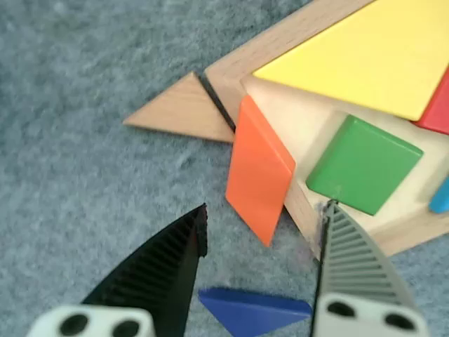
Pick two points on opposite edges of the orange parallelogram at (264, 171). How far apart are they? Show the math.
Actual size ≈ 2.6 cm
Endpoints: (230, 166), (291, 176)
Apparent size = √((291 − 230)² + (176 − 166)²) = 62 px
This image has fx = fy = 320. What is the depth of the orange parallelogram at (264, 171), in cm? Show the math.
Distance = focal length × actual size / apparent size = 320 × 2.6 / 62 = 13.4 cm
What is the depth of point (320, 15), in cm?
11.0
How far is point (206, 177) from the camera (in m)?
0.147
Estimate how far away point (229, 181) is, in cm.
13.8
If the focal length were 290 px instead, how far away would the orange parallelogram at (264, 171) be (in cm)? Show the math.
Distance = focal length × actual size / apparent size = 290 × 2.6 / 62 = 12.2 cm
